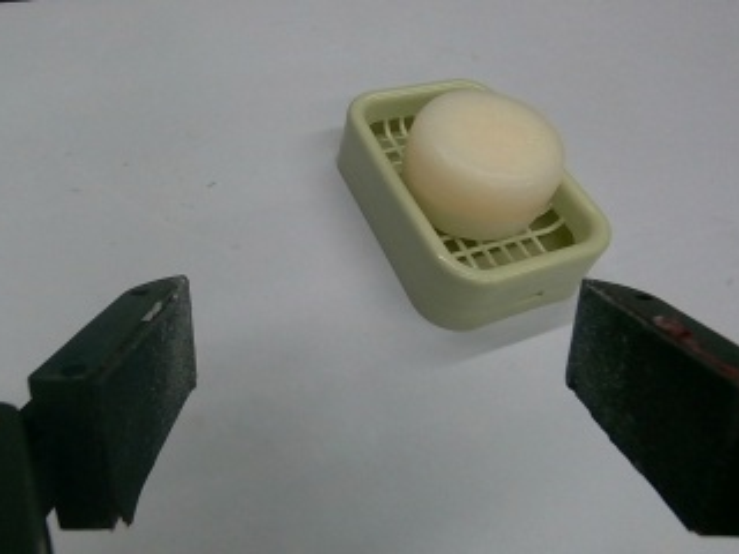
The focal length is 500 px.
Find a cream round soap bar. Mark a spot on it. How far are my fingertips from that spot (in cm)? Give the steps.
Where the fingertips would meet: pixel (375, 310), depth ≈ 11.4 cm
Cream round soap bar: pixel (483, 153), depth ≈ 19.9 cm
Forward = object depth - fingertip depth = 19.9 - 11.4 = 8.5 cm
Right of the fingertips ≈ 5.0 cm
Down from the fingertips ≈ -5.7 cm
Distance = √(forward² + right² + down²) = √(8.5² + 5.0² + (-5.7)²) = 11.4 cm
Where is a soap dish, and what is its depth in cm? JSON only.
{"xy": [474, 282], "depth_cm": 18.8}
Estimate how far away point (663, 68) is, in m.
0.360
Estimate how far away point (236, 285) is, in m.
0.213
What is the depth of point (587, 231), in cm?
21.3
